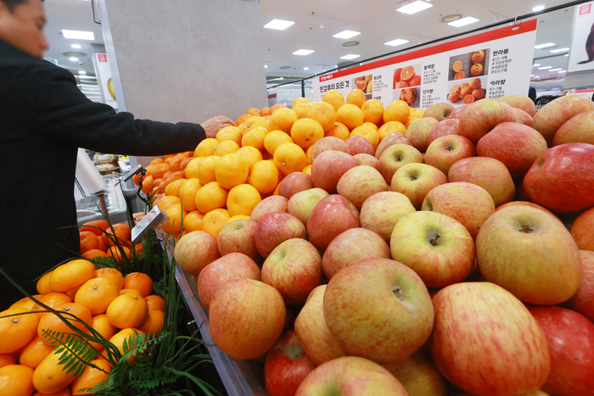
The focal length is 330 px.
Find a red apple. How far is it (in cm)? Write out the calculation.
Pixel: (529, 255)
Edges: (483, 224), (577, 289)
Size in pixels = √((577 - 483)² + (289 - 224)²) = 114 px
True size ≈ 8.6 cm
Distance = focal length × true size / size in pixels = 330 × 8.6 / 114 = 24.9 cm
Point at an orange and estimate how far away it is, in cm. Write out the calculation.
Pixel: (71, 275)
Edges: (49, 285), (93, 265)
Size in pixels = √((93 - 49)² + (285 - 265)²) = 48 px
True size ≈ 6.5 cm
Distance = focal length × true size / size in pixels = 330 × 6.5 / 48 = 44.7 cm
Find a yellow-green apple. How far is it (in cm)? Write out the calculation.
Pixel: (378, 309)
Edges: (327, 284), (428, 336)
Size in pixels = √((428 - 327)² + (336 - 284)²) = 114 px
True size ≈ 8.1 cm
Distance = focal length × true size / size in pixels = 330 × 8.1 / 114 = 23.4 cm
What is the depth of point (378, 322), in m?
0.231
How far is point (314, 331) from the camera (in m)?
0.270
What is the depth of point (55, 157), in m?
0.498
